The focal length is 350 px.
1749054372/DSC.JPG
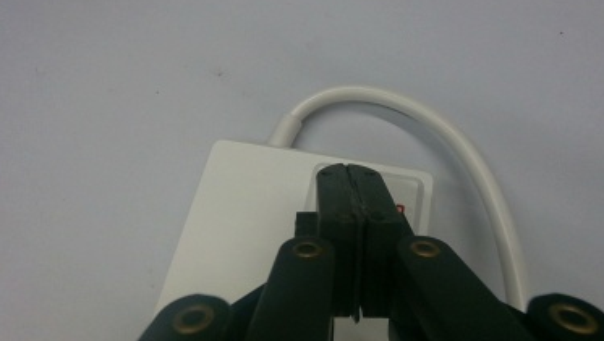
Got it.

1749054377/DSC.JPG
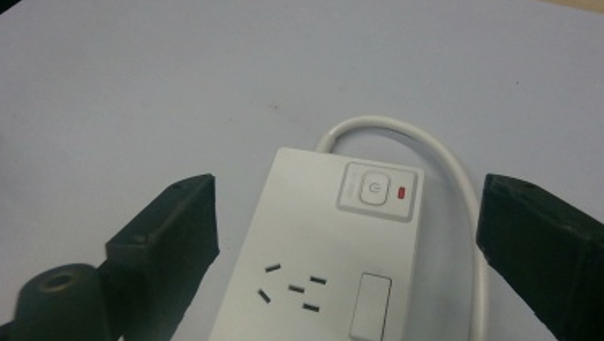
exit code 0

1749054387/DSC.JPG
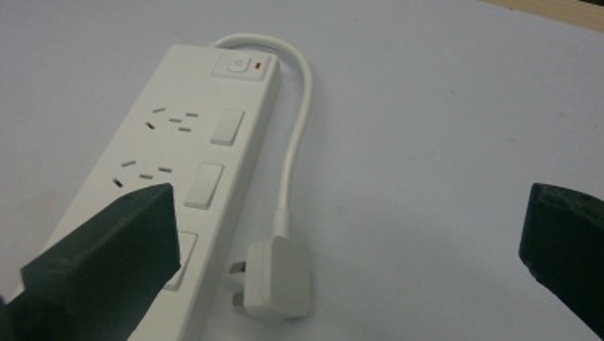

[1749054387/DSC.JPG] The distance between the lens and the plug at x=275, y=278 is 6.3 in.
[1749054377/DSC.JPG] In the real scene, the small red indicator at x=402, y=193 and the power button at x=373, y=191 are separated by 0.6 in, point to point.
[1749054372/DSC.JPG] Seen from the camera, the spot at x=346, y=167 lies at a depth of 4.1 in.
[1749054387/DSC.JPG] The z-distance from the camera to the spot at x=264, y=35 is 11.7 in.
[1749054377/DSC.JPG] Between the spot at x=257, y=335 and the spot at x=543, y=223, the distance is 5.0 in.
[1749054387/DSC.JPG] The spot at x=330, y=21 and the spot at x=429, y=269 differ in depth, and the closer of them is the spot at x=429, y=269.
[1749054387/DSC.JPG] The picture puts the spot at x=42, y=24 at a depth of 13.3 in.
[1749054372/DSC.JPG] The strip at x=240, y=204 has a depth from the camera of 5.0 in.
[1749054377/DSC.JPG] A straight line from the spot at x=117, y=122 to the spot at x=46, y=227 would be 3.5 in long.
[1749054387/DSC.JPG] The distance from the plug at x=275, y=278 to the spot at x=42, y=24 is 13.6 in.
